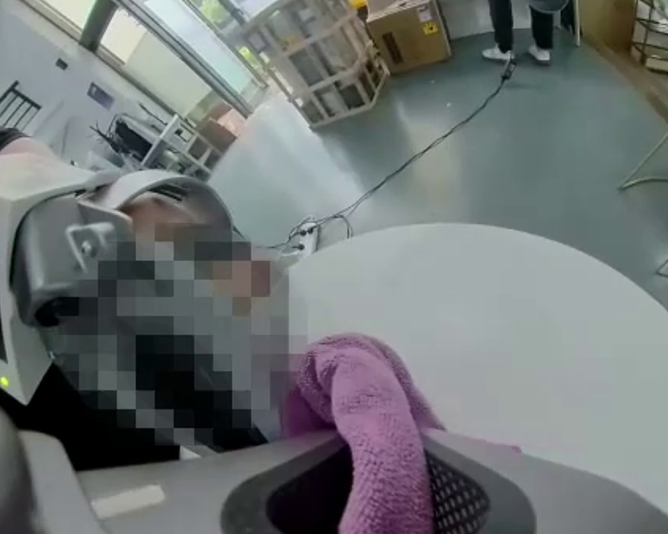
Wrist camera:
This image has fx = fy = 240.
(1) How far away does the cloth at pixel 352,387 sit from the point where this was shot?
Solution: Close to 8.1 cm.
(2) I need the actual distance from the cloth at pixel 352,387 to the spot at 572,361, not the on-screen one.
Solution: They're about 12.6 cm apart.
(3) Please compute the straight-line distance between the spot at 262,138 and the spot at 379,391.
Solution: roughly 299.1 cm
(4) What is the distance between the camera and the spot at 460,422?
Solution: 10.8 cm or so.
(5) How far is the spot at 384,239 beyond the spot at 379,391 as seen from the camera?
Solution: Roughly 11.9 cm farther from the camera.
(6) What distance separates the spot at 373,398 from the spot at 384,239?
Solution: 14.2 cm or so.
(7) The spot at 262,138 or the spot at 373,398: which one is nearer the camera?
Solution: The spot at 373,398.
